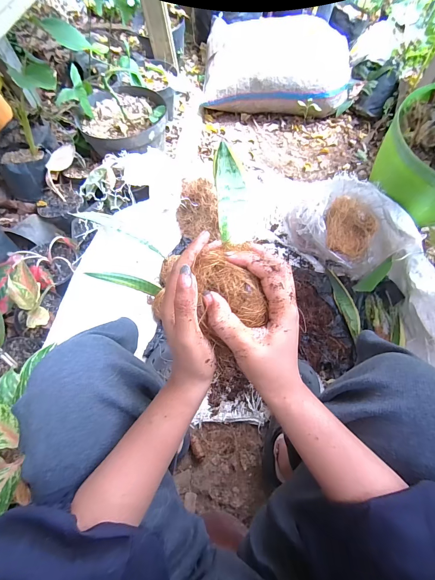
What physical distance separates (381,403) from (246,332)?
0.564 ft

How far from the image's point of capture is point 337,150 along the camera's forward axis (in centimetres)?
111.1

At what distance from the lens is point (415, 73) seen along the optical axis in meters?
1.041

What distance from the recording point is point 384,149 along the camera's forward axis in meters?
0.862

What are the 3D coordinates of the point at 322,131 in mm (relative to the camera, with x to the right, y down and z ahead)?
(435, -654, 1176)

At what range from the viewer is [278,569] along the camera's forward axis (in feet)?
1.080

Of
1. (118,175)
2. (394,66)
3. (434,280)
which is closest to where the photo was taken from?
(434,280)

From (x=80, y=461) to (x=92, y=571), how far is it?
91mm

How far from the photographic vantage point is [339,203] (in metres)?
0.760

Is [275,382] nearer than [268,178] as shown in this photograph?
Yes

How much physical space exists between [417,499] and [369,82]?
1404 mm

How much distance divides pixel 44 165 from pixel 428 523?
109.1 centimetres

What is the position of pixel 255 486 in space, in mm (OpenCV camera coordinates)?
(89, 462, 671)

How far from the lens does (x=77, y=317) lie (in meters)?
0.643

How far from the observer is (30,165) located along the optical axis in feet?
2.762

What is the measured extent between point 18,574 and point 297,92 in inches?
54.92

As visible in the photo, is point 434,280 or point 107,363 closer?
point 107,363

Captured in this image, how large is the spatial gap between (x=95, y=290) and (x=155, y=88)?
2.722ft

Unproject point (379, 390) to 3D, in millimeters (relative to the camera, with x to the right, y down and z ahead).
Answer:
(173, 107, 304)

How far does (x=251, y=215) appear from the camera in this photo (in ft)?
3.282

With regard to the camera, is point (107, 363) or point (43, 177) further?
point (43, 177)

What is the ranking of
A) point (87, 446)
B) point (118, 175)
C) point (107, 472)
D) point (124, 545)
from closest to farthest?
point (124, 545), point (107, 472), point (87, 446), point (118, 175)

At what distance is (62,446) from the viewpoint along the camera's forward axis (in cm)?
28.1
